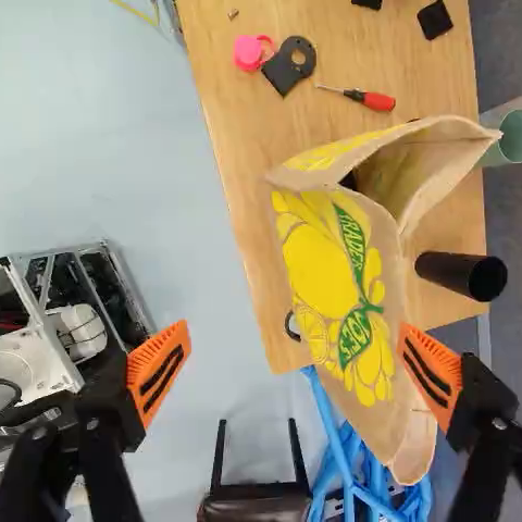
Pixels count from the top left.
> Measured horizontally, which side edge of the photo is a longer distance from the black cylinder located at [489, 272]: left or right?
Left
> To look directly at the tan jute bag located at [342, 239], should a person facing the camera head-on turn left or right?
Left
